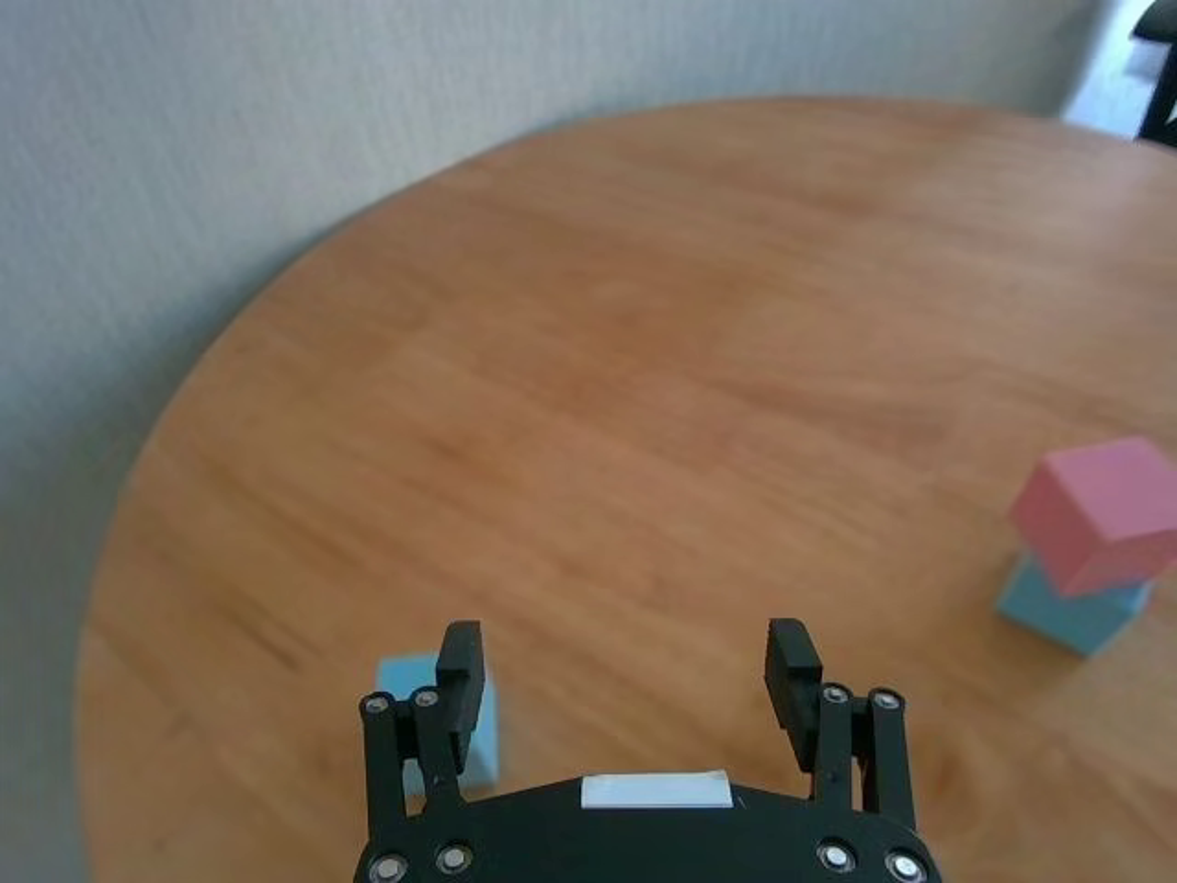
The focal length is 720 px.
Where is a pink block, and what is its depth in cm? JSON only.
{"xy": [1093, 514], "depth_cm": 18.9}
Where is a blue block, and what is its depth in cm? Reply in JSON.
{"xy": [1085, 620], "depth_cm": 21.6}
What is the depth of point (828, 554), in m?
0.26
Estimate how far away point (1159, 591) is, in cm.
23.7
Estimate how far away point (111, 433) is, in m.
0.43
